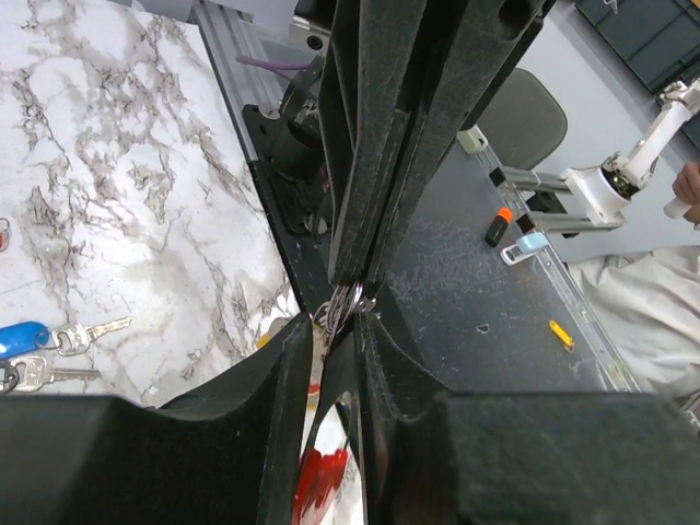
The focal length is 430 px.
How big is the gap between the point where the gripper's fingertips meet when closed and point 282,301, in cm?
29.1

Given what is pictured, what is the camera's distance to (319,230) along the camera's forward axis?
493 millimetres

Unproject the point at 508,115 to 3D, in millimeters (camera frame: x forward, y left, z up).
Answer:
(1448, -523, 519)

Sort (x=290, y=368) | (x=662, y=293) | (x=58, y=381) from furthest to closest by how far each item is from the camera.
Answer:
(x=662, y=293) > (x=58, y=381) > (x=290, y=368)

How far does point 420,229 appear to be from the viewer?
24.48 inches

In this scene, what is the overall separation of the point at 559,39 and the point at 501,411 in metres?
2.468

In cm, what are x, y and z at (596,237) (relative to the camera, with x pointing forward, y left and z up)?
(200.6, -114.3, 14.3)

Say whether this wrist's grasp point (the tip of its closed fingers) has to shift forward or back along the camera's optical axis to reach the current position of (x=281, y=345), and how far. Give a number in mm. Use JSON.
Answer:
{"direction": "back", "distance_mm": 40}

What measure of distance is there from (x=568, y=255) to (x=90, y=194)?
212.6cm

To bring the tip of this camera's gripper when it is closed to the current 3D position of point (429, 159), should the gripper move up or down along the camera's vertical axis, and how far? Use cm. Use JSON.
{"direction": "up", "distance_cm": 4.7}

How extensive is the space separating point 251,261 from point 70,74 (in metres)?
0.268

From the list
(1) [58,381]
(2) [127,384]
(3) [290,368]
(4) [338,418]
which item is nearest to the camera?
(3) [290,368]

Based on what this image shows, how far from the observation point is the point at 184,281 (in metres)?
0.386

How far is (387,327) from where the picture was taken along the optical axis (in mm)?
489

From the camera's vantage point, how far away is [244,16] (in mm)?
662

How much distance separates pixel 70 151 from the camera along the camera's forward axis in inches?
15.41

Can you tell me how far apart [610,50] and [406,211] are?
7.531 feet

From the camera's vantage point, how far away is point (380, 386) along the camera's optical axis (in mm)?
83

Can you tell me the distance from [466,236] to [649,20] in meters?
1.795

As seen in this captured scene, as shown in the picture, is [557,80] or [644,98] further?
[557,80]

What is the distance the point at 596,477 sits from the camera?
0.097 feet

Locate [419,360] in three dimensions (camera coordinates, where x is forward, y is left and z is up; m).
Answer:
(0.490, -0.075, -0.105)

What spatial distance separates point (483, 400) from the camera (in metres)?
0.033

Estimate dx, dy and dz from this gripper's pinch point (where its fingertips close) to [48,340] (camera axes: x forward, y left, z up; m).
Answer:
(0.156, 0.213, -0.034)

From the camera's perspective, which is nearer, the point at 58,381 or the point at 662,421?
the point at 662,421

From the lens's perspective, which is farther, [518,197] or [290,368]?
[518,197]
